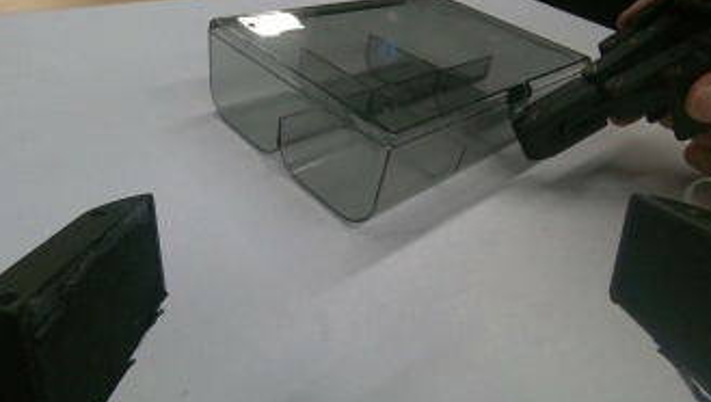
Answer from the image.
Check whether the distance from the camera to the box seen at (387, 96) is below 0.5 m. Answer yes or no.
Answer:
yes
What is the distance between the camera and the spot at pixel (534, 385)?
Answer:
~0.156 m
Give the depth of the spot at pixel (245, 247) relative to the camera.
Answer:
~0.181 m
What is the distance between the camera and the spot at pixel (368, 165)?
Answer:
~0.178 m
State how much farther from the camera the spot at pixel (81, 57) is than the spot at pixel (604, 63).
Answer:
~0.042 m
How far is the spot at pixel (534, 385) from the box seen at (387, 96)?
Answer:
~0.160 m
